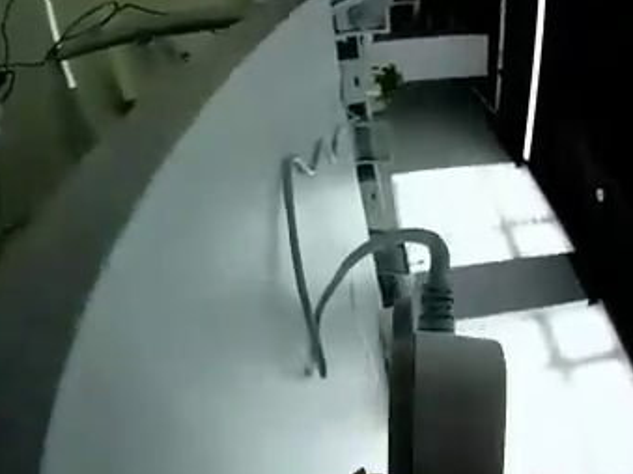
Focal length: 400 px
depth of the point at (512,256): 3.62 m
depth reading for the point at (407,142): 5.43 m
deeper of the point at (462,232) and the point at (391,258): the point at (462,232)
far object the point at (363,10) vs the point at (501,331): the point at (501,331)
straight-line distance the point at (529,433) to the point at (391,258): 1.77 m
straight-line distance the point at (501,331) to the point at (462,232): 1.30 m
the point at (529,433) camera depth: 2.34 m
